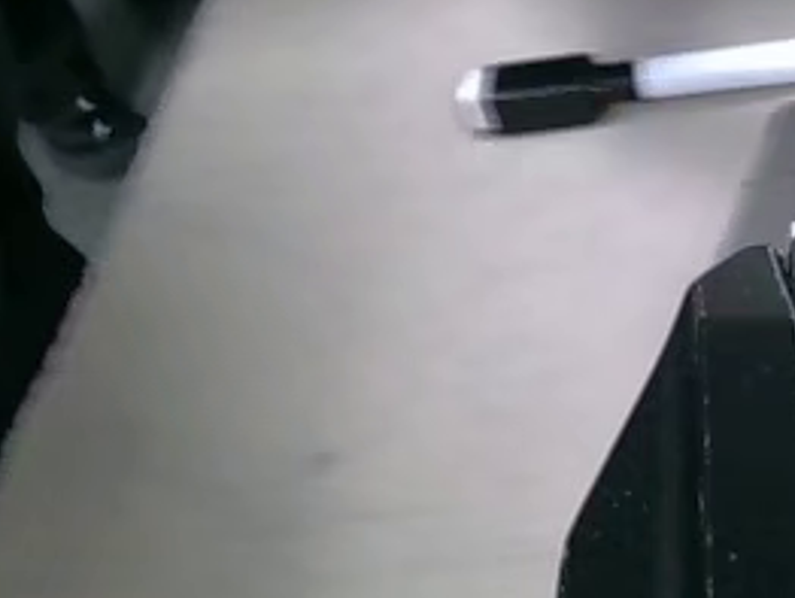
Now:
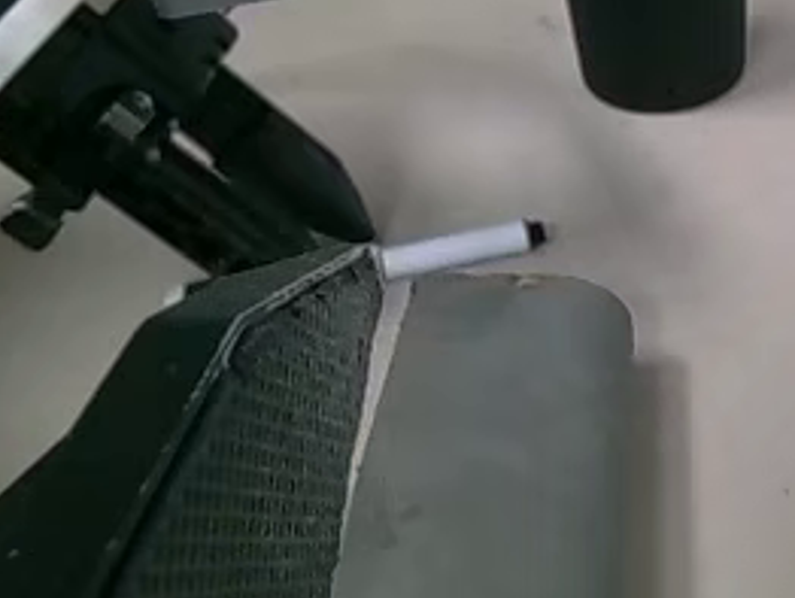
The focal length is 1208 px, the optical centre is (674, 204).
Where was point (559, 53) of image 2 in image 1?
out of view
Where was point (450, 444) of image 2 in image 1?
out of view
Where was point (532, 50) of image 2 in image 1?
out of view
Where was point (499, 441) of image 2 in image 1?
out of view
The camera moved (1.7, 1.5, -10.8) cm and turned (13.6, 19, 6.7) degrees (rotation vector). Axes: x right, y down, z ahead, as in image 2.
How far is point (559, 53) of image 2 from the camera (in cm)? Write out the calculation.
Same point in image 1: out of view, so can't triangulate
Depth ≈ 46.0 cm
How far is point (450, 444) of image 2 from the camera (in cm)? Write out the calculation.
Same point in image 1: out of view, so can't triangulate
Depth ≈ 25.2 cm
